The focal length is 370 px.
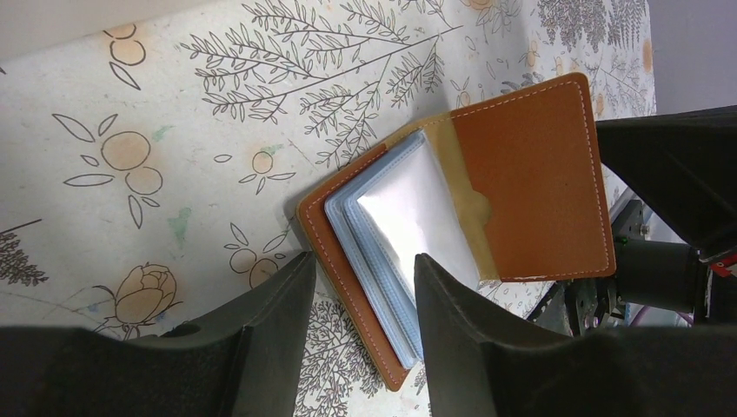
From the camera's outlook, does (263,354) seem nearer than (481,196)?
Yes

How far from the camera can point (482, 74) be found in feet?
0.74

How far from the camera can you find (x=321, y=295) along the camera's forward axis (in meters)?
0.16

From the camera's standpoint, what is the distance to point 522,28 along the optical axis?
256 mm

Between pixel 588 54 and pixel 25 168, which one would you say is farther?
pixel 588 54

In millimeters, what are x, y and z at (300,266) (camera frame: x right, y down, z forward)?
(-23, 18, 124)

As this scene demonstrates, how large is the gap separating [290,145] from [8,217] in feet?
0.28

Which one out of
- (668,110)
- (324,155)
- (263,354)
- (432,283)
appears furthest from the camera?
(668,110)

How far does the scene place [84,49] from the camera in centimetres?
10.2

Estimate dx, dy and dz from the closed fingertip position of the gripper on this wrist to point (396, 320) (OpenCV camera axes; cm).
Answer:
(1.4, 3.0, 1.8)

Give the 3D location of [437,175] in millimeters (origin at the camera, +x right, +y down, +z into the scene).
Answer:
(33, -19, 185)

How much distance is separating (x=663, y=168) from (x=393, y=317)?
0.518 feet

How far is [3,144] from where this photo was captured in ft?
0.30

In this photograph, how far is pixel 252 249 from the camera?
0.14 m

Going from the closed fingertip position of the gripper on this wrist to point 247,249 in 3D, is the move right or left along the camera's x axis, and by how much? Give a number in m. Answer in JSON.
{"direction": "left", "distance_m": 0.042}

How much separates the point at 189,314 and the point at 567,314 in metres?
0.30

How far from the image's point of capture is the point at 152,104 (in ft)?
0.37

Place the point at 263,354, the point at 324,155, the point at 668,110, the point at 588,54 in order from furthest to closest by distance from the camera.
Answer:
1. the point at 668,110
2. the point at 588,54
3. the point at 324,155
4. the point at 263,354

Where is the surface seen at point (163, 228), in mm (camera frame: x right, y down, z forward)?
(-65, 5, 117)

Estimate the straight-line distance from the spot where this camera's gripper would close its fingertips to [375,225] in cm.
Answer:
1.5

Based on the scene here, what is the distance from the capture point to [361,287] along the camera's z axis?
16.0 cm

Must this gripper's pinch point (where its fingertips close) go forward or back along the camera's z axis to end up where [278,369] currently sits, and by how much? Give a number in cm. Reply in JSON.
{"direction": "back", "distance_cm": 5.8}

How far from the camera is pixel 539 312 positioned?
0.29m

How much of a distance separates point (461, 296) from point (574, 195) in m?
0.11

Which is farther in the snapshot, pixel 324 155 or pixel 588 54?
pixel 588 54

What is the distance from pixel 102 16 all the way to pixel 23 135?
0.04 m

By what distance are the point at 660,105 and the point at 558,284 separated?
15.88 inches
